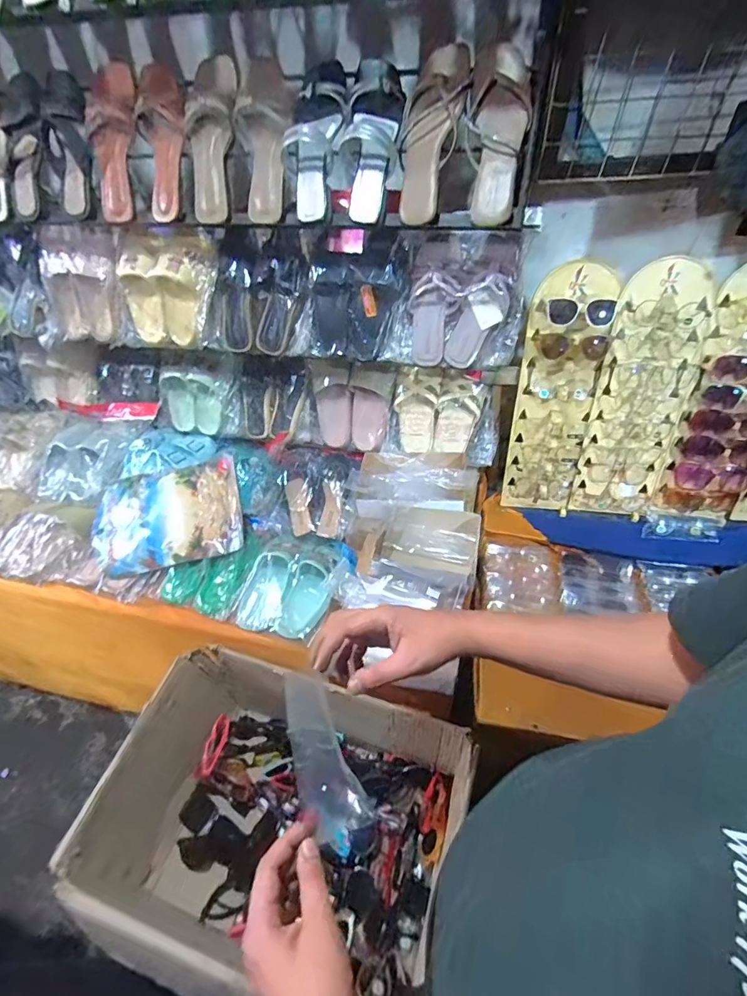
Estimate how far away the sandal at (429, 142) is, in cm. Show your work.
Edge pixels: (453, 42), (406, 226)
Actual size ≈ 29.2 cm
Size in pixels = √((453 − 406)² + (226 − 42)²) = 190 px
Focal length ≈ 460 px
Distance = focal length × actual size / size in pixels = 460 × 29.2 / 190 = 70.7 cm
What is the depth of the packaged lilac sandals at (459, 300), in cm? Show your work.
Edge pixels: (390, 321), (522, 321)
Actual size ≈ 24.9 cm
Size in pixels = 522 − 390 = 132 px
Distance = focal length × actual size / size in pixels = 460 × 24.9 / 132 = 86.8 cm
